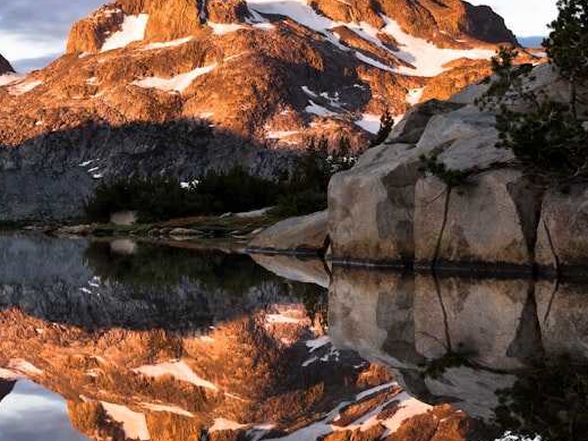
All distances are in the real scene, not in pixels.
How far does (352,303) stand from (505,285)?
14.4 ft

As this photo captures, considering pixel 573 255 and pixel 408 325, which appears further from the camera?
pixel 573 255

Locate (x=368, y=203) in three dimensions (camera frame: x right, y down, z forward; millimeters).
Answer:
(2233, -510, 26254)

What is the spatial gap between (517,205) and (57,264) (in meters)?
16.3

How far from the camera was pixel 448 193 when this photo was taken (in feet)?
75.0

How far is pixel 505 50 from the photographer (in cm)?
2443

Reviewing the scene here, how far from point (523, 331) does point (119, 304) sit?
307 inches

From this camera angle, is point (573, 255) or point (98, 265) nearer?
point (573, 255)

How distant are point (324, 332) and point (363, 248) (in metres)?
14.8

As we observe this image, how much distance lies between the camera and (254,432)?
6624 millimetres

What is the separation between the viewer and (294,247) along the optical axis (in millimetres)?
34686

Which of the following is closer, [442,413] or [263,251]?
[442,413]

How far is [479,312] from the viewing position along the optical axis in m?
13.8

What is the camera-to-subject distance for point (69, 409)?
705cm

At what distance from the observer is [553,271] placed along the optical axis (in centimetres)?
2053

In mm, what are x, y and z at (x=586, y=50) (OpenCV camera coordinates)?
(7260, -4245, 22273)

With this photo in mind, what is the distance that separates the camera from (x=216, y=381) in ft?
28.7

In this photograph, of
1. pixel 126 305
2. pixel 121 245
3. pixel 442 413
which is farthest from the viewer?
pixel 121 245

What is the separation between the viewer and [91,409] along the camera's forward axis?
22.9 ft

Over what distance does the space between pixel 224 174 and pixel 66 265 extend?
4570 centimetres

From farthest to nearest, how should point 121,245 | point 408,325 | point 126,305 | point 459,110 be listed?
1. point 121,245
2. point 459,110
3. point 126,305
4. point 408,325

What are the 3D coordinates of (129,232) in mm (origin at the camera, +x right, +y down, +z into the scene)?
(-12443, 948, 64024)

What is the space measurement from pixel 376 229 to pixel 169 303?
1093 cm
